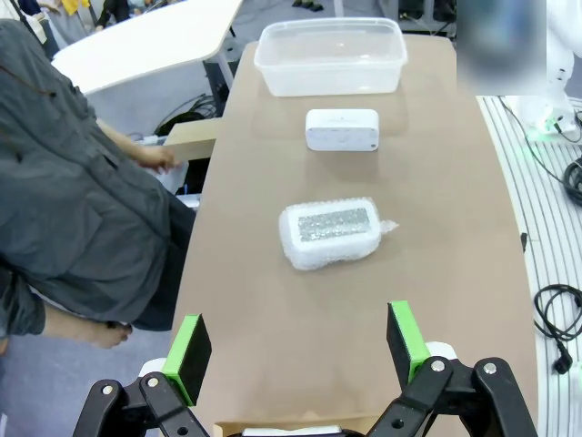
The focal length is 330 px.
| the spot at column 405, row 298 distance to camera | 18.9 inches |
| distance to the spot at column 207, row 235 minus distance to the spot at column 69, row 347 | -37.2 inches |
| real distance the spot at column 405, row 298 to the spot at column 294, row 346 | 7.3 inches |
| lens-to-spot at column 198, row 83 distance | 90.9 inches |
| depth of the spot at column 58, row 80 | 18.3 inches |
